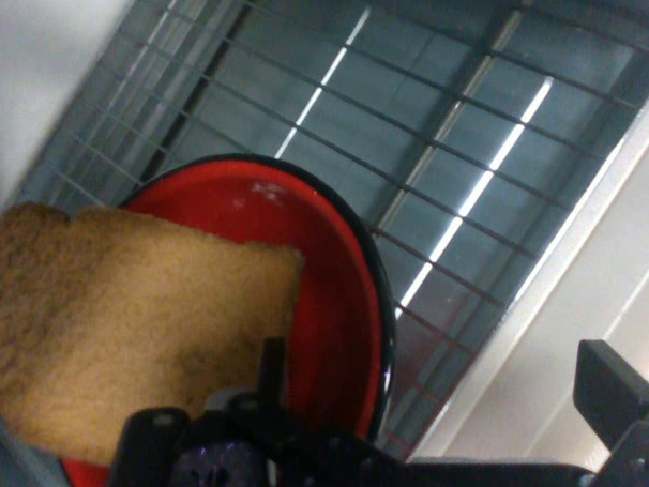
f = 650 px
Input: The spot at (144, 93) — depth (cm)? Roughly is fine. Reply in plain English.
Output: In this image, the depth of the spot at (144, 93) is roughly 42cm.
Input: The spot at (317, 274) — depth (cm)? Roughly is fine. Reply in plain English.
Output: In this image, the depth of the spot at (317, 274) is roughly 28cm.
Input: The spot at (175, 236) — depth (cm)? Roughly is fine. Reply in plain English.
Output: In this image, the depth of the spot at (175, 236) is roughly 27cm.
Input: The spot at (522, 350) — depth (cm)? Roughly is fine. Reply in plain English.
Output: In this image, the depth of the spot at (522, 350) is roughly 27cm.
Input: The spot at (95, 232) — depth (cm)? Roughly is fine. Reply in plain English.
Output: In this image, the depth of the spot at (95, 232) is roughly 26cm.
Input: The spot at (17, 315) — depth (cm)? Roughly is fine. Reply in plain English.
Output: In this image, the depth of the spot at (17, 315) is roughly 26cm.
